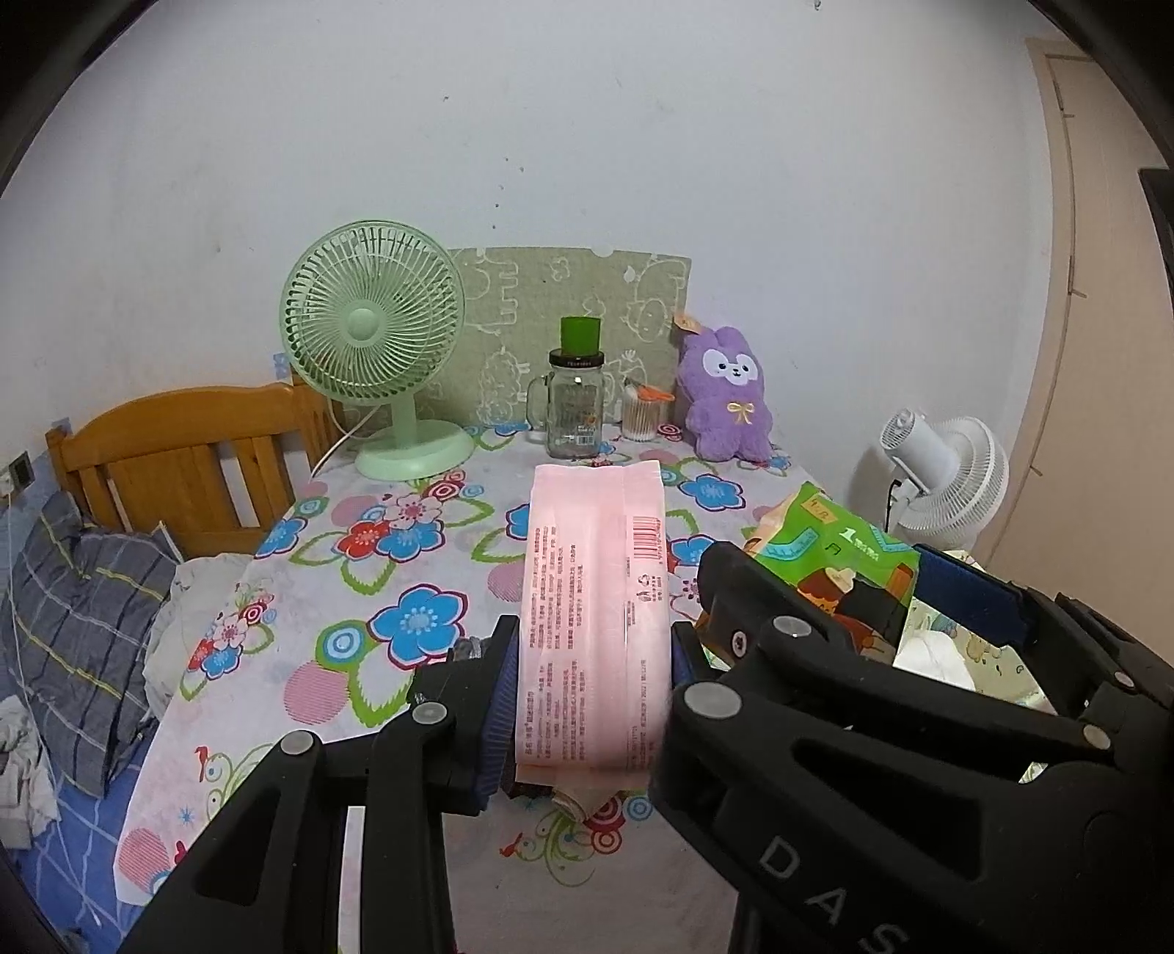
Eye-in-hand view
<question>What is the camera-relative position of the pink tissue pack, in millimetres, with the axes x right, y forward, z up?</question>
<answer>(1, 105, -35)</answer>
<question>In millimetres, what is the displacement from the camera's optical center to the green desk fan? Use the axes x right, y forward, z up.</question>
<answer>(-222, 384, 213)</answer>
